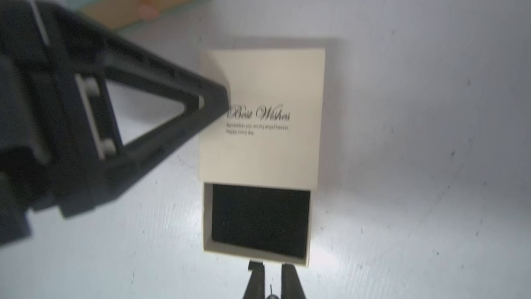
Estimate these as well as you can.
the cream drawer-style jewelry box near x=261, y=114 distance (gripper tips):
3 in
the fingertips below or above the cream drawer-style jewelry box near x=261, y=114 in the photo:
below
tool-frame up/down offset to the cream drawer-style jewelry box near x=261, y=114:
2 in up
